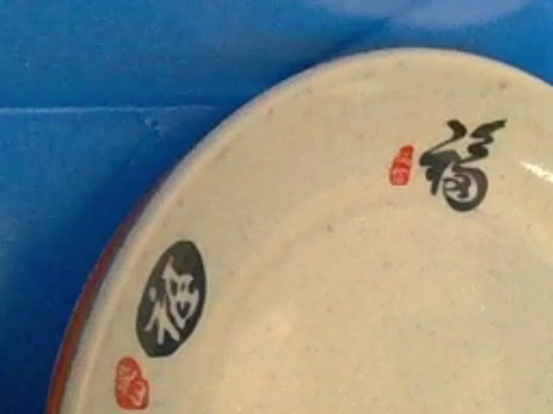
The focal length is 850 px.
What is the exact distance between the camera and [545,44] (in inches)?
6.74

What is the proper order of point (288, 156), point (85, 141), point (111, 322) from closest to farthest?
1. point (111, 322)
2. point (288, 156)
3. point (85, 141)

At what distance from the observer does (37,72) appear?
0.132m

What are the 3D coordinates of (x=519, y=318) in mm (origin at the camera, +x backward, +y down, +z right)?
(-175, 23, 50)

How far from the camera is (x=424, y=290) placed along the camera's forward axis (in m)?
0.165

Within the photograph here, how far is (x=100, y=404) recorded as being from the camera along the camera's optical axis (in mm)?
114

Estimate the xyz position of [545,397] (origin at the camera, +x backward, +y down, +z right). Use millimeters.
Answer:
(-177, 40, 56)

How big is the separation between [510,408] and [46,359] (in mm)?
93

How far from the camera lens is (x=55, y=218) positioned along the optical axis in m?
0.155

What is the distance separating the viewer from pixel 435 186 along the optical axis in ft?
0.532

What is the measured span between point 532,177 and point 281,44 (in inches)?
2.45

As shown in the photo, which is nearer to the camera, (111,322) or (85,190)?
(111,322)

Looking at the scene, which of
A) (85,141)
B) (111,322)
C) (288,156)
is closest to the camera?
(111,322)

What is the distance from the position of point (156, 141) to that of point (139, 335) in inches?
2.13

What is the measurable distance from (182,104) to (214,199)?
0.043m

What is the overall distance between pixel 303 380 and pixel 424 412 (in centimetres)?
2.9

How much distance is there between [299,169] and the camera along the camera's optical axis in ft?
0.458

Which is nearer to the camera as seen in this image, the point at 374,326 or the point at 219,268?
the point at 219,268

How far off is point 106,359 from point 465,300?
8.1 cm

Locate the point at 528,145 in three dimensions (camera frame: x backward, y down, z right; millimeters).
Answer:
(-166, -12, 49)

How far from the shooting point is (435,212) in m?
0.164

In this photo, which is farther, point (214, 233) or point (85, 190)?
point (85, 190)

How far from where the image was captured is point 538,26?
0.520 feet
